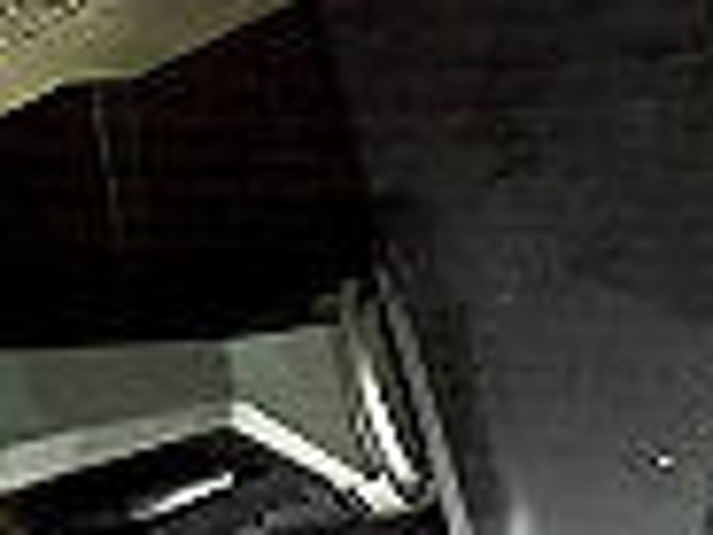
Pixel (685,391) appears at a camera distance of 35.9 cm.
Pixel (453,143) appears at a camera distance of 42.1 cm.
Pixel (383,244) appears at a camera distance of 42.0 cm.
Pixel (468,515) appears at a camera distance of 36.6 cm.
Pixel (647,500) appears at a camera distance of 35.6 cm.
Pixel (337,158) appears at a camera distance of 44.5 cm.
